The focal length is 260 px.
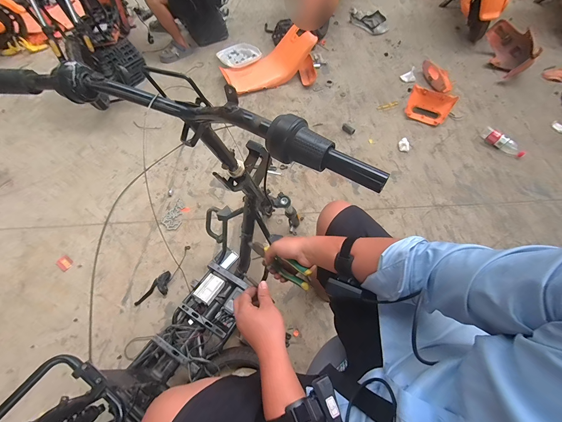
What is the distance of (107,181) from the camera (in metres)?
1.382

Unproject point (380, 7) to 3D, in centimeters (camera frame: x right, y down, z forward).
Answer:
(82.9, -169.3, 218.2)

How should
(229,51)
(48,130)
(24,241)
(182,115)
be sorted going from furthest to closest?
(229,51) > (48,130) > (24,241) > (182,115)

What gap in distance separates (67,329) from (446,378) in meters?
1.245

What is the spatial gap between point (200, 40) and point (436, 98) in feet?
5.687

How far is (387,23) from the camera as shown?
208.7 cm

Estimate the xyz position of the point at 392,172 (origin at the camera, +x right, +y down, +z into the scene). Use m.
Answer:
(0.574, -0.198, 1.340)

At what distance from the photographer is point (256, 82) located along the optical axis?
1.741 m

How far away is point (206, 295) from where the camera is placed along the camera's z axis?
93.7 cm

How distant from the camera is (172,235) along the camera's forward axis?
3.908 feet

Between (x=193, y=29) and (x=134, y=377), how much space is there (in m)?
2.205

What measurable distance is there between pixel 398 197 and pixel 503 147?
672 millimetres

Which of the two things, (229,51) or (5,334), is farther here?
(229,51)

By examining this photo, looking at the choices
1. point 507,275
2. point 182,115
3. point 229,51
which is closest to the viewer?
point 507,275

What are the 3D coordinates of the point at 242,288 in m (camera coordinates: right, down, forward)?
(-0.143, 0.288, 0.972)

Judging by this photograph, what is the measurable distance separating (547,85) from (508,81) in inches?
8.94

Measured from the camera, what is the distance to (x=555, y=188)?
124.9 centimetres

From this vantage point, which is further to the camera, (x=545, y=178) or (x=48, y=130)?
(x=48, y=130)

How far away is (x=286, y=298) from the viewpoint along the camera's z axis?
1023mm

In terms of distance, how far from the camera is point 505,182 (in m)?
1.281

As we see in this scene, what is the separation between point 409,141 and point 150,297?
148.6 centimetres

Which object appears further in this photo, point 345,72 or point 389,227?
point 345,72

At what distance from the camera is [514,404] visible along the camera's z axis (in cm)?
20.4
